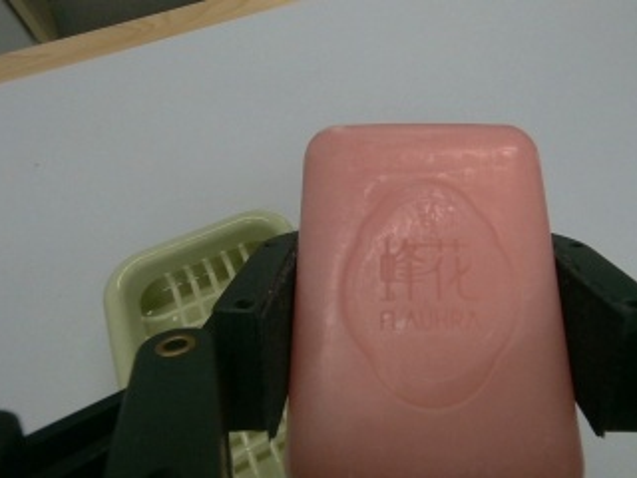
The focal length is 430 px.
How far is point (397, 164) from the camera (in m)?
0.086
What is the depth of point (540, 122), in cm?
28.0
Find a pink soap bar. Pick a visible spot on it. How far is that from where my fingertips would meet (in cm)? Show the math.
Where the fingertips would meet: at (409, 267), depth ≈ 11.4 cm
Pink soap bar: at (432, 383), depth ≈ 7.3 cm
Forward = object depth - fingertip depth = 7.3 - 11.4 = -4.1 cm
Right of the fingertips ≈ 0.1 cm
Down from the fingertips ≈ 1.7 cm
Distance = sqrt(forward^2 + right^2 + down^2) = sqrt((-4.1)^2 + 0.1^2 + 1.7^2) = 4.4 cm
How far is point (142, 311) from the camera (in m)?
0.191
